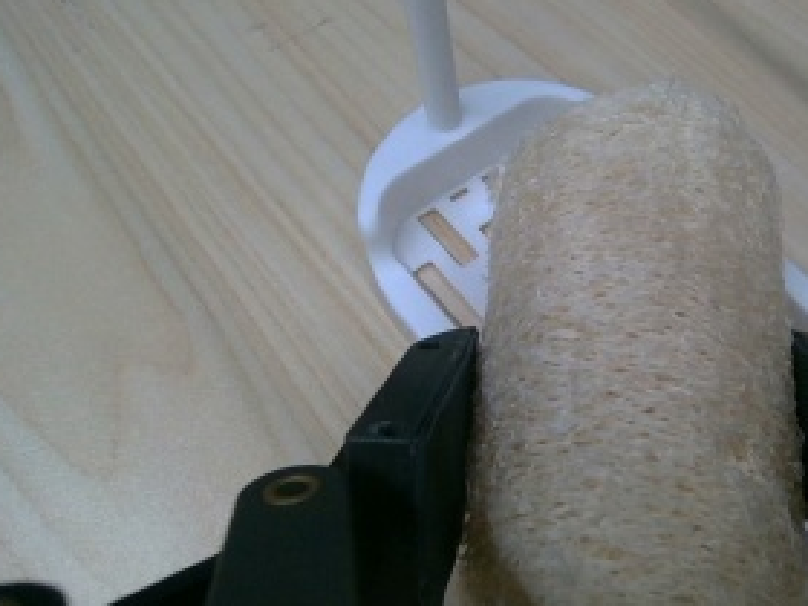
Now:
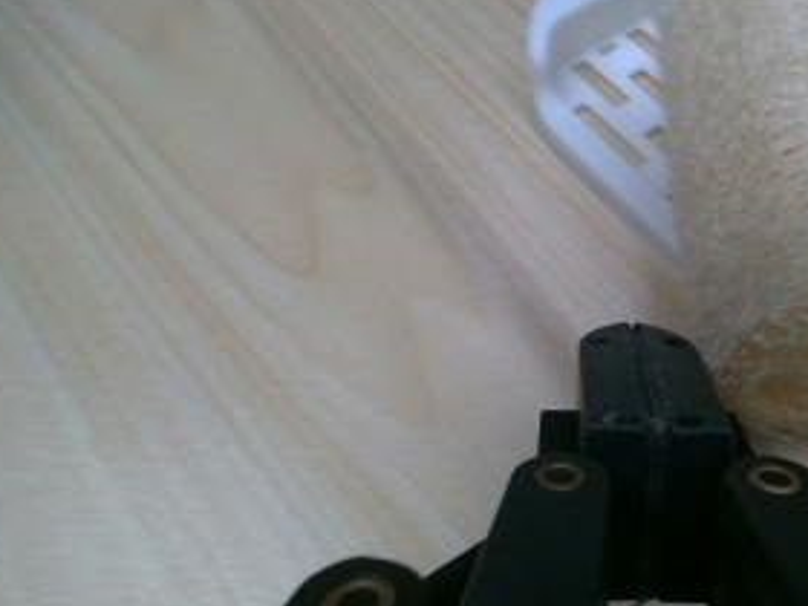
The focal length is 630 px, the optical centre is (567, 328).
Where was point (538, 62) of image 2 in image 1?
[367, 229]
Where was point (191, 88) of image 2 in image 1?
out of view
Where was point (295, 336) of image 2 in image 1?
[83, 552]
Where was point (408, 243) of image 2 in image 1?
[222, 433]
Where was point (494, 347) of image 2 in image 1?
hidden
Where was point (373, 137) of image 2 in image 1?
[196, 302]
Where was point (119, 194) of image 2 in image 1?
out of view
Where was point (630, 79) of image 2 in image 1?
[480, 231]
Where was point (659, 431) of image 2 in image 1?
moved
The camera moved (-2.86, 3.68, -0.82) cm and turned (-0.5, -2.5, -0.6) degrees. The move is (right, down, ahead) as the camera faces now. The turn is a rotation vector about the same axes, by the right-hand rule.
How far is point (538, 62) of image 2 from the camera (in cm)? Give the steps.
In image 1: (367, 229)
Lens distortion: small
Corrected for the turn = (367, 229) rotated by (0.5, 2.5, 0.6) degrees = (398, 223)
Parallax in y = 223 - 62 = 161 px
Pixels from centre = 223 - 328 = -105 px
Depth = (focal length * move down - pixels from centre * move ahead) / parallax = (630 * 3.68 - (-105) * (-0.82)) / 161 = (2318.4 - 86.1) / 161 = 2232.3 / 161 = 13.9 cm
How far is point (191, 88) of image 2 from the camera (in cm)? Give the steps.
In image 1: out of view, so can't triangulate
Estimated depth ≈ 15.1 cm
